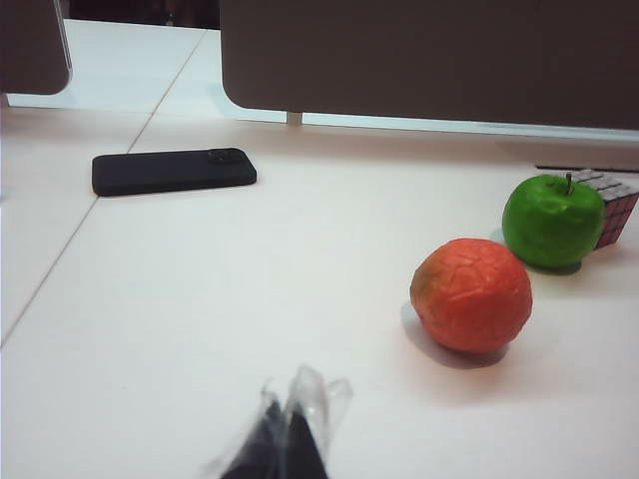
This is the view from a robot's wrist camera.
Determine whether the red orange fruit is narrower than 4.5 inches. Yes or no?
Yes.
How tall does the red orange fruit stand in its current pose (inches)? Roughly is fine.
3 inches.
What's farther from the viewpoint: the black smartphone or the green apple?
The black smartphone.
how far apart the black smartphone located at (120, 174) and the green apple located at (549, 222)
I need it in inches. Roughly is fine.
16 inches.
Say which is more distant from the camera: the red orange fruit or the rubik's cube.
The rubik's cube.
